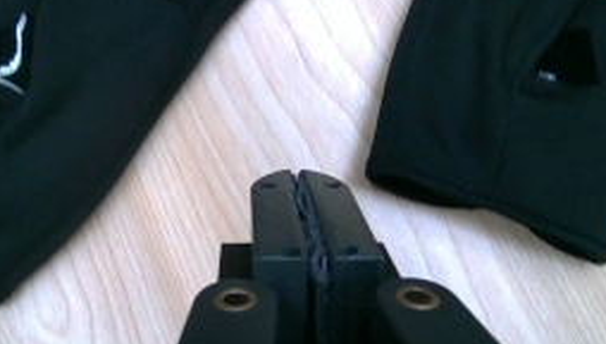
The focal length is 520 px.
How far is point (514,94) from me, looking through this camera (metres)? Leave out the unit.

0.187

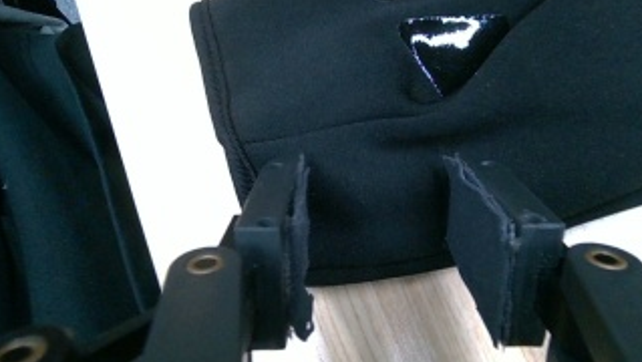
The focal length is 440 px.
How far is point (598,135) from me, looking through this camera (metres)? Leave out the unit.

0.097

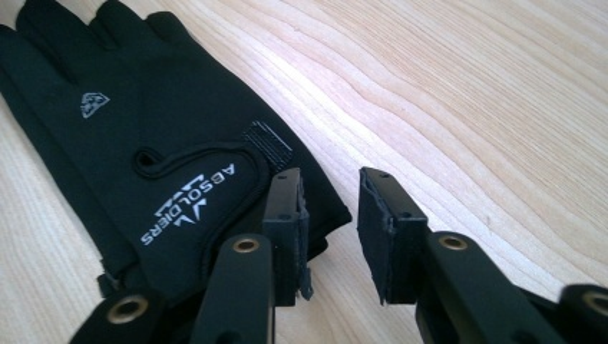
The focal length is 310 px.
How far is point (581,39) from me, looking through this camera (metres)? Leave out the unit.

0.211

